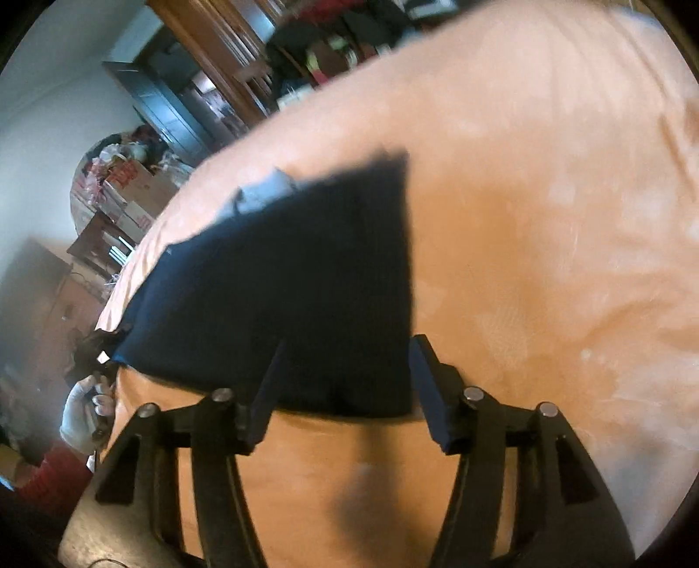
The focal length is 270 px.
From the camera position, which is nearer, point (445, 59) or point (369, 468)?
point (369, 468)

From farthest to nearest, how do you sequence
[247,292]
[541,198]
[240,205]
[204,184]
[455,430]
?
[204,184] → [240,205] → [247,292] → [541,198] → [455,430]

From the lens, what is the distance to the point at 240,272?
0.270 m

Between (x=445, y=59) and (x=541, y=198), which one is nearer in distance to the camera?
(x=541, y=198)

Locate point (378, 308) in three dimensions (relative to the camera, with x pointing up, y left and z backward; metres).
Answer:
(-0.018, -0.023, -0.176)

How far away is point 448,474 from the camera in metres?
0.101

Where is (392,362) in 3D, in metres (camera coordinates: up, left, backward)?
(-0.047, -0.029, -0.150)

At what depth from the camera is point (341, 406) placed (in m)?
0.147

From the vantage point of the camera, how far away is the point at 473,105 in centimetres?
28.3

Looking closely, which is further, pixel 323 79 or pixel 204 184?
pixel 323 79

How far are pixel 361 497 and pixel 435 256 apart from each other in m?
0.163

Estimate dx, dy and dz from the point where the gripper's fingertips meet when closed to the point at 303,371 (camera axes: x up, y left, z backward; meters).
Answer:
(-0.022, 0.027, -0.039)

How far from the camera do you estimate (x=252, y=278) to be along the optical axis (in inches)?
10.02

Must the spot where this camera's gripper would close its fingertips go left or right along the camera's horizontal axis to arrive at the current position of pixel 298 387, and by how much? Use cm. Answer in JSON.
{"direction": "left", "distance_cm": 3.0}

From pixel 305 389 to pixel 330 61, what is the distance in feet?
4.874

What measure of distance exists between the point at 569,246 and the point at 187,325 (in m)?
0.355

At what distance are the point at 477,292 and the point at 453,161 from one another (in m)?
0.158

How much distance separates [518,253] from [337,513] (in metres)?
0.193

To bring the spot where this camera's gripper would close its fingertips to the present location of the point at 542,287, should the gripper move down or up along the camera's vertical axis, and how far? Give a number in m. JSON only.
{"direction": "up", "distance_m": 0.032}

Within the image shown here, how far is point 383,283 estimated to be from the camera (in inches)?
7.33

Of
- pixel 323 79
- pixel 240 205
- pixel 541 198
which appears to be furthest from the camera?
pixel 323 79

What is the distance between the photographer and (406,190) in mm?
245

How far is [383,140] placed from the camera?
33.7cm

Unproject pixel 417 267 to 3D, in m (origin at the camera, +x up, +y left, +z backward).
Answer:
(0.010, -0.053, -0.187)

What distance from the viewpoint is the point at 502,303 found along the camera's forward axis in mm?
140

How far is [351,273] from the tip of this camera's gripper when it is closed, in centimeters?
8.4

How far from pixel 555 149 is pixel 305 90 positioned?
1.416 m
